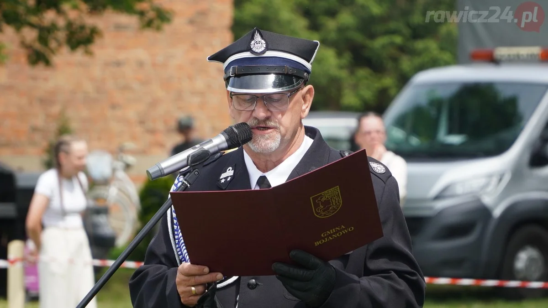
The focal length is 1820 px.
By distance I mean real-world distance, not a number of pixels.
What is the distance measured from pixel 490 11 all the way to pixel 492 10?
94 millimetres

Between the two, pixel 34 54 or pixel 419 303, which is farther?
pixel 34 54

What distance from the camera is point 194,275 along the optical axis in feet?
18.9

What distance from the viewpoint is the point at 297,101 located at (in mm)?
6500

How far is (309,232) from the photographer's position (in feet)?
18.2

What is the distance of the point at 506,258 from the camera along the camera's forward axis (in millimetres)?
18687

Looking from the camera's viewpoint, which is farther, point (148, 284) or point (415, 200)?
point (415, 200)

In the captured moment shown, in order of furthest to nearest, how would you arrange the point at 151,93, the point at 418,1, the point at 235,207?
the point at 418,1
the point at 151,93
the point at 235,207

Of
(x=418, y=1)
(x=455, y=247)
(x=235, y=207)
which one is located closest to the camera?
(x=235, y=207)

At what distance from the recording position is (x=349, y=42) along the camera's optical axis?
72375 millimetres

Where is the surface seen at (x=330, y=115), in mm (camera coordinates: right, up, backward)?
(1180, 802, -38000)

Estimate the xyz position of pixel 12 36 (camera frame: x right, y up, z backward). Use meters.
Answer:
(-4.85, 2.18, -33.69)

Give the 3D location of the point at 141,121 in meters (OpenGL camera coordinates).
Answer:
(-2.58, 0.63, -35.47)

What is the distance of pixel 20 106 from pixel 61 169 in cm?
1964

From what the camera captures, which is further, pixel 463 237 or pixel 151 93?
pixel 151 93

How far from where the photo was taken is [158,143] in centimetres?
3559

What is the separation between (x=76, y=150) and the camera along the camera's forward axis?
1589 cm

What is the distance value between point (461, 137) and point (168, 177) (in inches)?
193

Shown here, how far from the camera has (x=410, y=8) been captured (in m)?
73.1

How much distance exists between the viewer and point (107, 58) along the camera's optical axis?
3519 centimetres

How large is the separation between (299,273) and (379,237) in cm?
32

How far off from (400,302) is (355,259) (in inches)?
8.3

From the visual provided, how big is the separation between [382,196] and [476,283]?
34.7 feet
